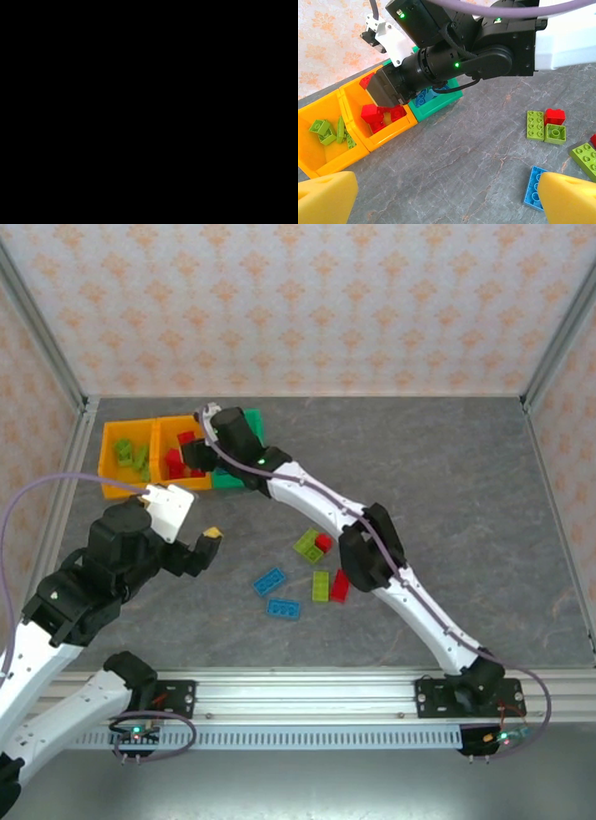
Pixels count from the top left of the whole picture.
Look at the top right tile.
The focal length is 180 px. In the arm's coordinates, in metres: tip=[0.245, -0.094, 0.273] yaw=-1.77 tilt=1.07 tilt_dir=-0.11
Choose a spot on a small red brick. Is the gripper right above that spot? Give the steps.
Small red brick: at (554, 117)
Spot straight below the gripper: (473, 221)
Offset right in the picture ~ 0.171 m
Offset up in the picture ~ 0.168 m
Picture right, in the arm's axes = (cos(yaw), sin(yaw)) = (cos(-1.77), sin(-1.77)) = (-0.198, -0.980)
Picture up, in the arm's axes = (-sin(yaw), cos(yaw)) = (0.980, -0.198)
Move = offset right * picture right + offset up * picture up = 0.171 * (-0.198, -0.980) + 0.168 * (0.980, -0.198) = (0.131, -0.201) m
Goal = tip + move = (0.245, -0.094) + (0.131, -0.201) = (0.376, -0.295) m
Length of the move = sqrt(0.131**2 + (-0.201)**2) = 0.240 m
Lined up (within 0.02 m)? 0.240 >= 0.02, so no
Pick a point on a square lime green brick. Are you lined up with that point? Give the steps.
Square lime green brick: at (555, 133)
Spot straight below the gripper: (473, 221)
Offset right in the picture ~ 0.171 m
Offset up in the picture ~ 0.143 m
Picture right, in the arm's axes = (cos(yaw), sin(yaw)) = (cos(-1.77), sin(-1.77)) = (-0.198, -0.980)
Picture up, in the arm's axes = (-sin(yaw), cos(yaw)) = (0.980, -0.198)
Move = offset right * picture right + offset up * picture up = 0.171 * (-0.198, -0.980) + 0.143 * (0.980, -0.198) = (0.106, -0.196) m
Goal = tip + move = (0.245, -0.094) + (0.106, -0.196) = (0.351, -0.290) m
Length of the move = sqrt(0.106**2 + (-0.196)**2) = 0.223 m
Lined up (within 0.02 m)? 0.223 >= 0.02, so no
